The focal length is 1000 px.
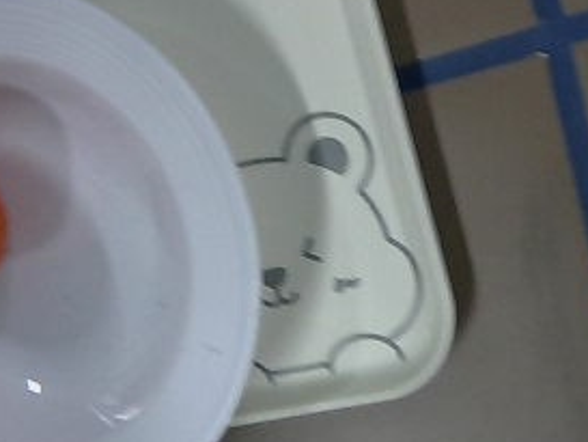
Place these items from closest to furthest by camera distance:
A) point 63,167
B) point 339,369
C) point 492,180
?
1. point 492,180
2. point 339,369
3. point 63,167

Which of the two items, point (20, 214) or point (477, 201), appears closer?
point (477, 201)

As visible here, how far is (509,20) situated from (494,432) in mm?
154

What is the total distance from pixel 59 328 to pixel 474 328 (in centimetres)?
18.1

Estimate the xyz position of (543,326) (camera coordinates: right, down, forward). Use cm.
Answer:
(9.2, 3.9, 36.1)

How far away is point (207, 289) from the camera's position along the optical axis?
37.9 cm

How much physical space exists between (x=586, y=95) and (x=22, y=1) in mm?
210

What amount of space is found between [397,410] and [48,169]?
175 millimetres

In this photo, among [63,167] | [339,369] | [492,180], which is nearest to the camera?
[492,180]

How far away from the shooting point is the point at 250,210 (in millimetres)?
393

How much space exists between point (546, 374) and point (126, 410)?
17.2 cm

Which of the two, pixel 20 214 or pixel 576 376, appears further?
pixel 20 214

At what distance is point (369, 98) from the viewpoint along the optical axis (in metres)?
0.37

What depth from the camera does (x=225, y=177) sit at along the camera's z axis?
361mm

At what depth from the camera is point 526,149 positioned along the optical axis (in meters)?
0.35

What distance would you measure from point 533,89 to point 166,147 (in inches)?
5.34

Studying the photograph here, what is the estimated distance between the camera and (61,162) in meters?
0.42

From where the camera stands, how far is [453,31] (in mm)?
354

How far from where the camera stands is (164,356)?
40.6 centimetres

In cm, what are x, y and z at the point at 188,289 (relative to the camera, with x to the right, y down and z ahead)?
(-4.0, 2.6, 39.0)

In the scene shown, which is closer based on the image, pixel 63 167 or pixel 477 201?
pixel 477 201

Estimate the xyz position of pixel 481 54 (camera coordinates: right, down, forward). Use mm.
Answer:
(67, -60, 352)

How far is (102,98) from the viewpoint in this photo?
0.38 meters
